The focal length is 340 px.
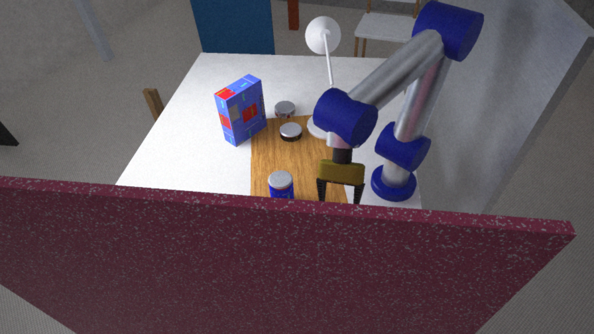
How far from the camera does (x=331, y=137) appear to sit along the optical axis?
817 mm

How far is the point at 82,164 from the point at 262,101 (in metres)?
1.80

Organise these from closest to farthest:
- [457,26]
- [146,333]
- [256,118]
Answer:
[457,26] → [146,333] → [256,118]

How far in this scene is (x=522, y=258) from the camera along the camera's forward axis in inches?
17.43

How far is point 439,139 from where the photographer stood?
4.321 feet

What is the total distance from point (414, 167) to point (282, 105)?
0.63m

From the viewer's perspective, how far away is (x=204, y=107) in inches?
57.33

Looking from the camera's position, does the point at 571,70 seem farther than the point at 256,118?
No

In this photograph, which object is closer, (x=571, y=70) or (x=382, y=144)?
(x=571, y=70)

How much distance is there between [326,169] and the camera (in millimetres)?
854

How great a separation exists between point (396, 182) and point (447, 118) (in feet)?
1.24

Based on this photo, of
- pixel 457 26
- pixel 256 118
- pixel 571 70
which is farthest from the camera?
pixel 256 118

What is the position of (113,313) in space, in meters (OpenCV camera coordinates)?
(-0.459, 0.368, 0.848)

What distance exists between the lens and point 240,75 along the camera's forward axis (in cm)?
162.2

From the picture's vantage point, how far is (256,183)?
114.4cm

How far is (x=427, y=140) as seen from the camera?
938 mm

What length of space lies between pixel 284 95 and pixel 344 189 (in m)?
0.59

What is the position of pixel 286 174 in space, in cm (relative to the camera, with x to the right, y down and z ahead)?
(-3.3, 2.3, 102.0)

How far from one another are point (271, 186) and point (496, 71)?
26.44 inches

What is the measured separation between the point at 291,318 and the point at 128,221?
396mm

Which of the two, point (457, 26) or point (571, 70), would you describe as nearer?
point (571, 70)

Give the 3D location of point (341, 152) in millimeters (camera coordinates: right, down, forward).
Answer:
(109, -35, 827)

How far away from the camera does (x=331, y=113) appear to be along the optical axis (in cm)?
79.2
